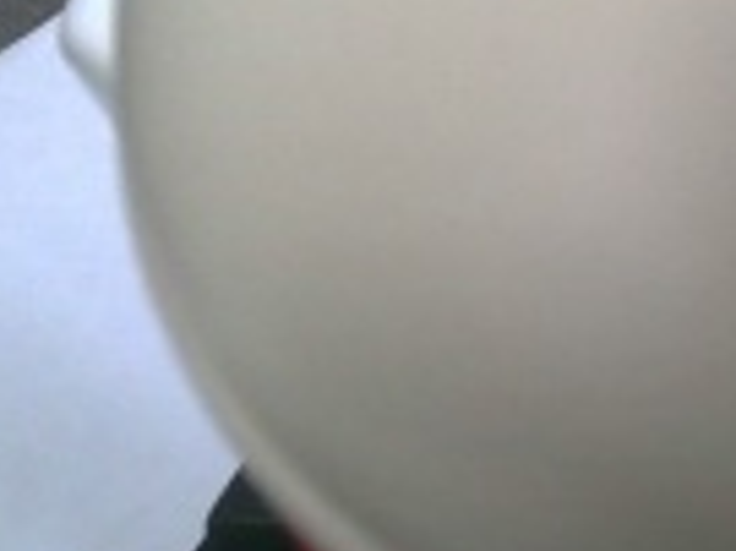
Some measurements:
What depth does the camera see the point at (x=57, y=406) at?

14.1 in

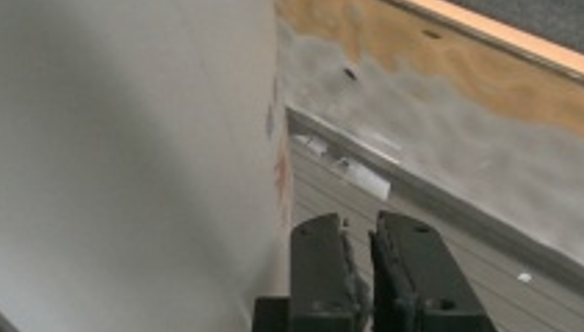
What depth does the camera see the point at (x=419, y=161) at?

9.6 in

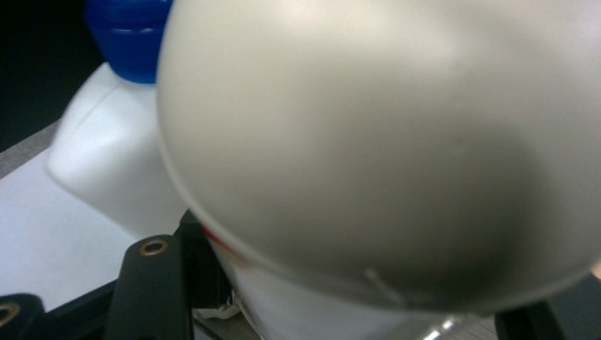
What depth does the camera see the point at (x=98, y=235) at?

11.4 in

